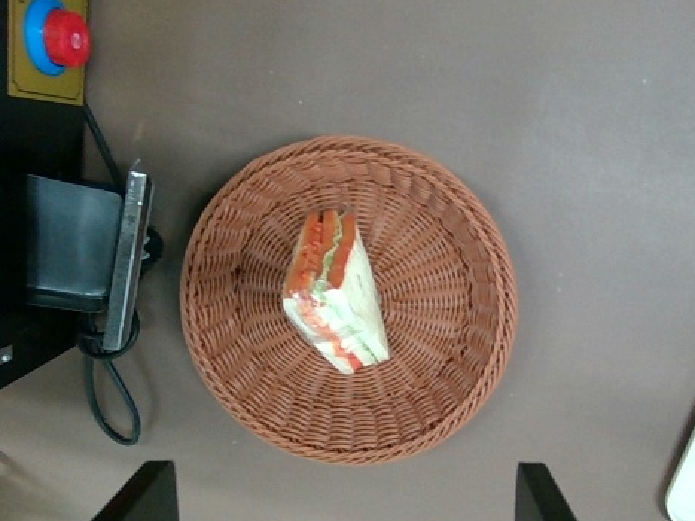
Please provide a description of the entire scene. A round wicker basket rests on a plain grey surface and holds a wedge-shaped item with white, orange and green areas. At the left are a red button with a blue surround on a yellow panel, a metallic part and a looped black cable. Two dark gripper fingers appear along the bottom edge, and part of a white object is visible at the lower right.
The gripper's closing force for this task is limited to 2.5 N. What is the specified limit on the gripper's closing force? 2.5 N
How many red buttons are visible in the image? One red button.
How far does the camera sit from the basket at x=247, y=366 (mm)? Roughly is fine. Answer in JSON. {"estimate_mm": 556}
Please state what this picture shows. The picture shows a wrapped sandwich-like item lying in a round, brown woven basket on a grey surface, with some equipment at the left edge.
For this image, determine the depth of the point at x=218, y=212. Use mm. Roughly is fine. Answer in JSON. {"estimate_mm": 496}
